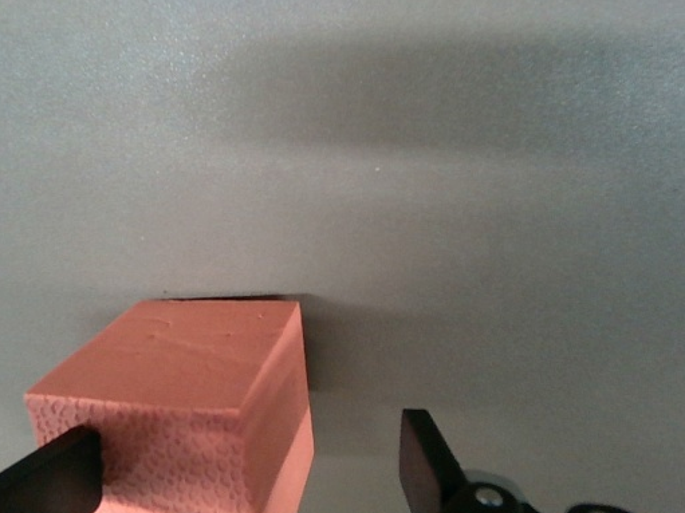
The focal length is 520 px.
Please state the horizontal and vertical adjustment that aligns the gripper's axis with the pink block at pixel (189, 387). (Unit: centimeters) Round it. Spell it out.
Left one centimetre, then up three centimetres

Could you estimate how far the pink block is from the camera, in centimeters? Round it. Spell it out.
Thirteen centimetres

